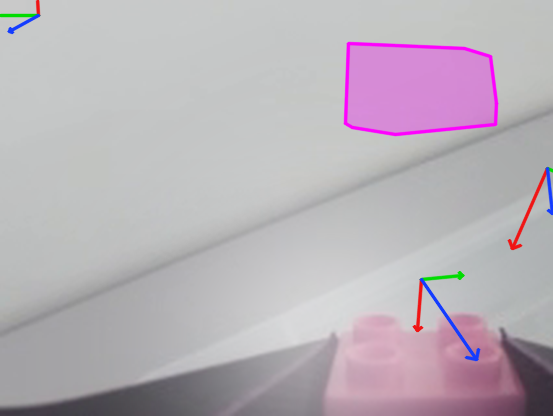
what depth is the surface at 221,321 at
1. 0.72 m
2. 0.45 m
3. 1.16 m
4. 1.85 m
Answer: 2.
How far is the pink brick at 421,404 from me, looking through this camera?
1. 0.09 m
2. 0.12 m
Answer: 1.
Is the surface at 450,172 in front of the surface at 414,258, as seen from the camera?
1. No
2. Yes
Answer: 1.
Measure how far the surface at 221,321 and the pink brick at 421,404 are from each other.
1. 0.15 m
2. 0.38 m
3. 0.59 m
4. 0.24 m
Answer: 2.
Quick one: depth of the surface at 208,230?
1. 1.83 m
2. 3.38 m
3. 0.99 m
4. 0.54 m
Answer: 4.
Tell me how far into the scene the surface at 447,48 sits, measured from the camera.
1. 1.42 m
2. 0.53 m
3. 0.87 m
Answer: 2.
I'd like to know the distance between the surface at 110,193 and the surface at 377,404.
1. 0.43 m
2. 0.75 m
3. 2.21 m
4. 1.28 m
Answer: 1.
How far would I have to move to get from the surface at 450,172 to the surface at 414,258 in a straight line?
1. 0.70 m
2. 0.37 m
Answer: 2.
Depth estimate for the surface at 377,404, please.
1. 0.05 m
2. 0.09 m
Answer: 2.
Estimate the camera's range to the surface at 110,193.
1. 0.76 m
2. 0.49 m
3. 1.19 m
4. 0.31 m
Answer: 2.
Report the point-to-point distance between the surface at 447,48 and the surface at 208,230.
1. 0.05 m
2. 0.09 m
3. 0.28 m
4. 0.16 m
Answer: 3.
